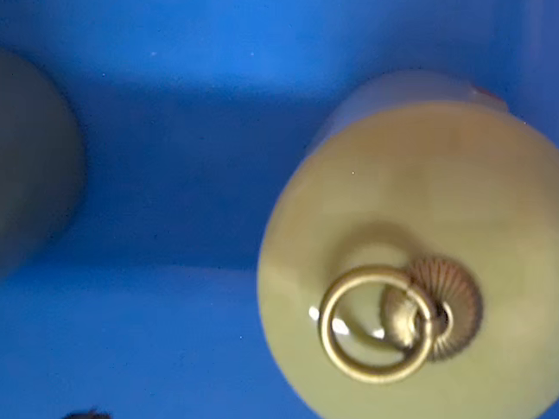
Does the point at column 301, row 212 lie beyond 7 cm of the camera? yep
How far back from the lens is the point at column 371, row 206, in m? 0.122 m
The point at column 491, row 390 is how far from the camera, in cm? 12.9 cm
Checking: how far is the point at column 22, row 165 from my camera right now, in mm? 199 mm
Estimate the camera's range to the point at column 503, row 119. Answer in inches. 4.7 in
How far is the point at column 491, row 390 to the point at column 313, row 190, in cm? 5.7 cm
